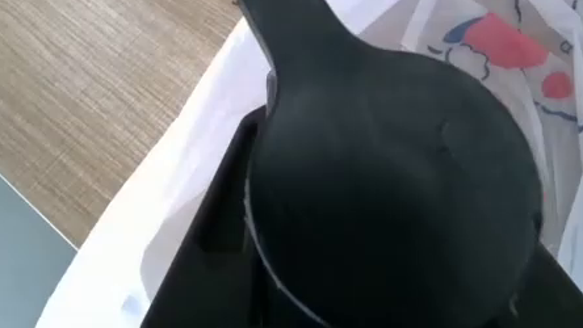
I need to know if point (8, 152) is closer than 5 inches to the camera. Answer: No
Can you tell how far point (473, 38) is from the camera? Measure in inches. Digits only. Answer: 9.4
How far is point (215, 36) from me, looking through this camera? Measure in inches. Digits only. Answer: 10.4
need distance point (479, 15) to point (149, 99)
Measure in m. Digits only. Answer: 0.201
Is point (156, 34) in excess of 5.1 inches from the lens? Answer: Yes
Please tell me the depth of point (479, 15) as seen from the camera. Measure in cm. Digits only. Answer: 24.0
